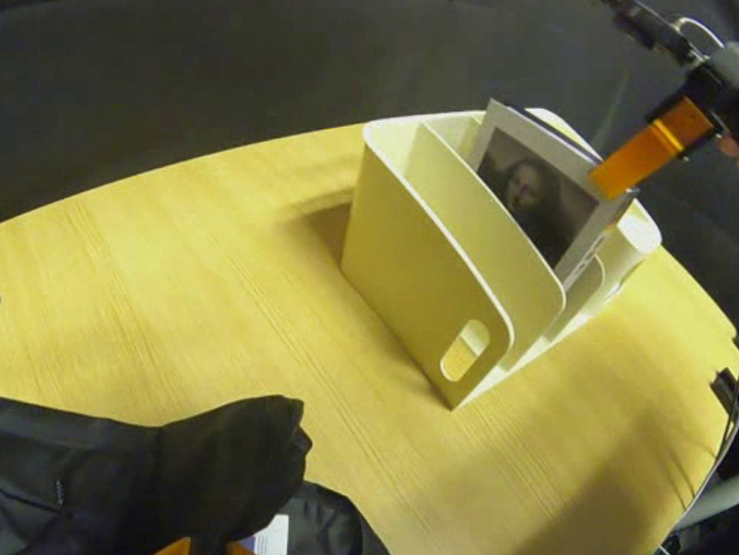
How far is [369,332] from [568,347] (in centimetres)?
26.4

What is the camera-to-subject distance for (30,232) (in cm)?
49.7

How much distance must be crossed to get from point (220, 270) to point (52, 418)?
272mm

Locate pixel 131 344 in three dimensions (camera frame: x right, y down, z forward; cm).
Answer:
(-23.2, 7.1, 41.9)

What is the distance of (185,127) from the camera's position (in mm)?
574

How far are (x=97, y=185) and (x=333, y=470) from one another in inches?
19.88

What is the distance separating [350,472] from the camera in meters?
0.384

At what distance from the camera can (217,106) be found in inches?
22.75

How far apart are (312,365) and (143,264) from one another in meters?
0.237

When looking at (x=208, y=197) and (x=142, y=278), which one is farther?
(x=208, y=197)

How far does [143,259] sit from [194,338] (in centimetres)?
14.0

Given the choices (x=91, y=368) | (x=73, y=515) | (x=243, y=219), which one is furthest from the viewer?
(x=243, y=219)

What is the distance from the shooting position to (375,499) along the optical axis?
0.371 meters

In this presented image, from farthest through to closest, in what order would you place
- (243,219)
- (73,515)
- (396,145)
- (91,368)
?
1. (243,219)
2. (396,145)
3. (91,368)
4. (73,515)

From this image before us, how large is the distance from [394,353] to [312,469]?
164 millimetres

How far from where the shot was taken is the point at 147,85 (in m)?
0.481

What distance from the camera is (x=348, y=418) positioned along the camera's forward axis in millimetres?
421

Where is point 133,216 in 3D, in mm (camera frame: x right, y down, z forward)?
(-292, -98, 550)

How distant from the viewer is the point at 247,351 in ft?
1.465

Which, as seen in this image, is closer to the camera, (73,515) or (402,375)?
(73,515)

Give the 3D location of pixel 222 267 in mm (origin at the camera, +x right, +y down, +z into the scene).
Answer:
(-164, -15, 519)

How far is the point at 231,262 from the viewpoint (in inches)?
20.71

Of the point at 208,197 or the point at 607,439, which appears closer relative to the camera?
the point at 607,439
